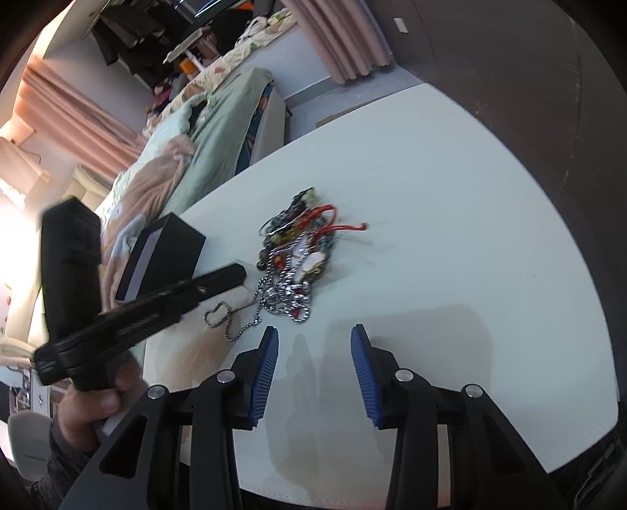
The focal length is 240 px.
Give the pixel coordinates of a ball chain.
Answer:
(231,314)

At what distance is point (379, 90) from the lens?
1.084 m

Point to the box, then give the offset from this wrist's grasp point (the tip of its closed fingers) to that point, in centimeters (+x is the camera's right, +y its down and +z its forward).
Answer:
(164, 251), offset (-16.8, -5.6, 10.4)

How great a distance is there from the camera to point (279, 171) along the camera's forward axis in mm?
266

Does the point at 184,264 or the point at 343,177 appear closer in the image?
the point at 343,177

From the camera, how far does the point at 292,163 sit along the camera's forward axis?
0.850 ft

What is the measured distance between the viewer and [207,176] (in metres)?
0.501

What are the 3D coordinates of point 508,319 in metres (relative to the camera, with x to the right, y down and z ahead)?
(0.102, 0.027, 0.094)

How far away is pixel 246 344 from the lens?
0.179 metres

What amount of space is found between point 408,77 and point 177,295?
161.2cm

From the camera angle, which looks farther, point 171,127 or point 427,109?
point 171,127

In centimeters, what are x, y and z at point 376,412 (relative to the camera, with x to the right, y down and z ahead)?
(2.0, 4.7, 6.7)

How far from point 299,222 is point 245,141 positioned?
0.721m

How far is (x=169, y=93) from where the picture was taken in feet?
5.256

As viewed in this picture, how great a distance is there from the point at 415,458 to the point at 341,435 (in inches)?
3.33

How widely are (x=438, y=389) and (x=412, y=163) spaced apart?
6.57 inches

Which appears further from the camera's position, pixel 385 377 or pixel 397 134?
pixel 397 134

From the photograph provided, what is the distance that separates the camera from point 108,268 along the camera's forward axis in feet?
1.184

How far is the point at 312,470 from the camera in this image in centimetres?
10.8
